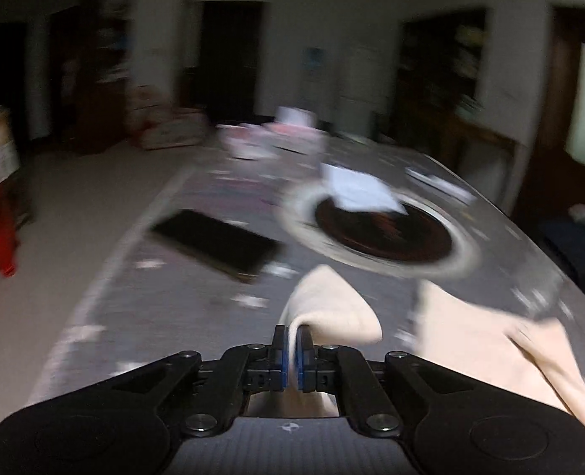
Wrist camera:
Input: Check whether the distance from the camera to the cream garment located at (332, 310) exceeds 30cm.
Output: No.
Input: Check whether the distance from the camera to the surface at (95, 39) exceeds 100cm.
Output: Yes.
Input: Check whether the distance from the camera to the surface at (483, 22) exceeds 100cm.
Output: Yes.
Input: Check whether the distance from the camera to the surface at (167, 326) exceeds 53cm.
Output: No.
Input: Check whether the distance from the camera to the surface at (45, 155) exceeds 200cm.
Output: Yes.
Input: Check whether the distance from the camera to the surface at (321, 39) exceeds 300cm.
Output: Yes.
